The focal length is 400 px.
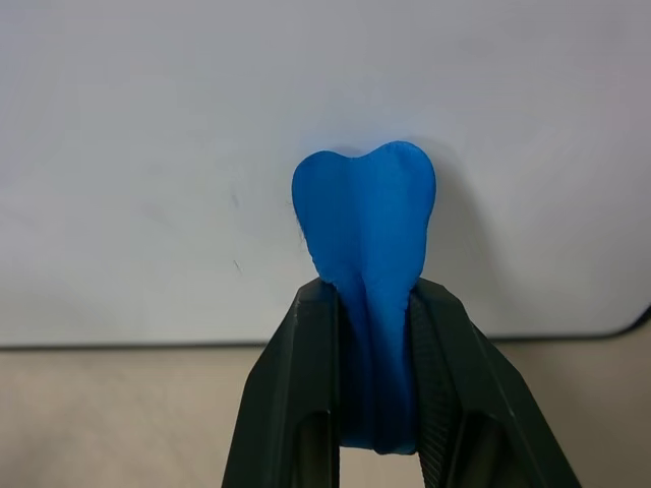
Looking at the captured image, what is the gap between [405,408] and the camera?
0.075 m

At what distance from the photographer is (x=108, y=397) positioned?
16.4 cm

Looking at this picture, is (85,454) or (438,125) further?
(85,454)

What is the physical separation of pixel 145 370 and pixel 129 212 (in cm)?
8.3

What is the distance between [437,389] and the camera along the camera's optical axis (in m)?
0.066

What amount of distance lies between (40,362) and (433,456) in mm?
180

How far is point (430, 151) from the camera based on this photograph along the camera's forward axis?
0.100 m

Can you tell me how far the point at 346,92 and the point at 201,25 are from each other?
0.033 metres

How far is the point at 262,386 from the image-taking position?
0.065 meters

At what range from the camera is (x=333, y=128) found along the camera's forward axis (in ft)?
0.317

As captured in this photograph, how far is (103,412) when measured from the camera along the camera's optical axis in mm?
162

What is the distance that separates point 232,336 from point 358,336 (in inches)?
3.59

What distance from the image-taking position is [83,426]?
0.160 m

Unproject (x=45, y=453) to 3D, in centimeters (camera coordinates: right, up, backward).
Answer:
(-10.9, -8.3, -15.7)

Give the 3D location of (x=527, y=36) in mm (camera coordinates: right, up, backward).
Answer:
(41, 41, -78)

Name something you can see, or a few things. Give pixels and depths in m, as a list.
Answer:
- blue eraser (366, 214): 0.093 m

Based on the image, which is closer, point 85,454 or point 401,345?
point 401,345
